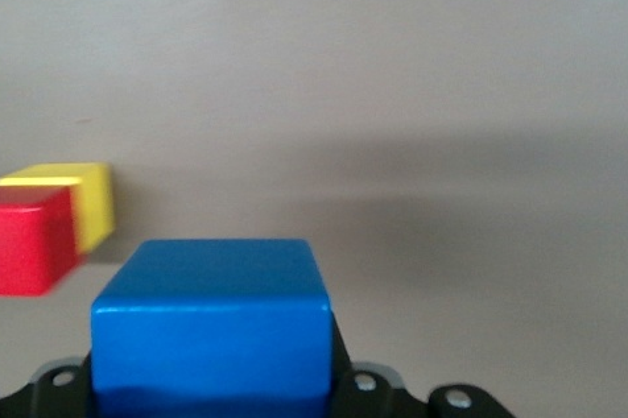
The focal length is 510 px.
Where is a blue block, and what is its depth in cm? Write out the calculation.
Position in the image: (202, 319)
Opposite edges: (91, 327), (330, 321)
Size in the image = sqrt((330 - 91)^2 + (327 - 321)^2) = 239 px
Actual size: about 5.2 cm
Distance from the camera = focal length * actual size / size in the image = 510 * 5.2 / 239 = 11.1 cm
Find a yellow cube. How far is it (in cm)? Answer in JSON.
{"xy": [89, 178], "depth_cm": 31.8}
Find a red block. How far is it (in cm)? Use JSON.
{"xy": [9, 234], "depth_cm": 24.8}
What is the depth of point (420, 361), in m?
0.358
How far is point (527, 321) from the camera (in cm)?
34.8
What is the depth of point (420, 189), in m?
0.338
